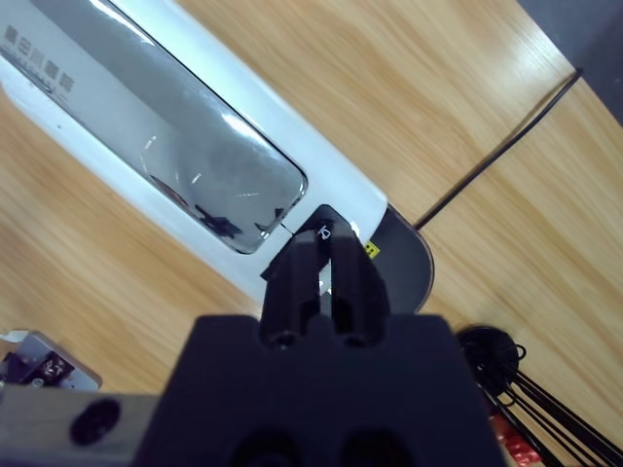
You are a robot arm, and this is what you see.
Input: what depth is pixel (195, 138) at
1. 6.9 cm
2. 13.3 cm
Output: 2
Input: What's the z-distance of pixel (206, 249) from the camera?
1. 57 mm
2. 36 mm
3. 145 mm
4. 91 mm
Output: 3
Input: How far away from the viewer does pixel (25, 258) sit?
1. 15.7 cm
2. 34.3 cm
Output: 2
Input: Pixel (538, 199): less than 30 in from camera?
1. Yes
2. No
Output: 1
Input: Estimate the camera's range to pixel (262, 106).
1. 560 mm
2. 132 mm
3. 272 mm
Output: 2
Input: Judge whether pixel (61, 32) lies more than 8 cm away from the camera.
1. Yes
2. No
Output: 1
